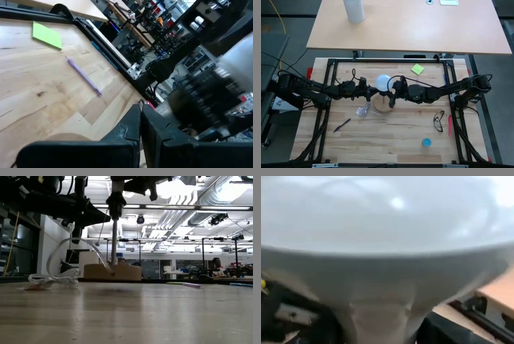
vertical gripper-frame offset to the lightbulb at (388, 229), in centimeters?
4.8 centimetres up in the tool frame.
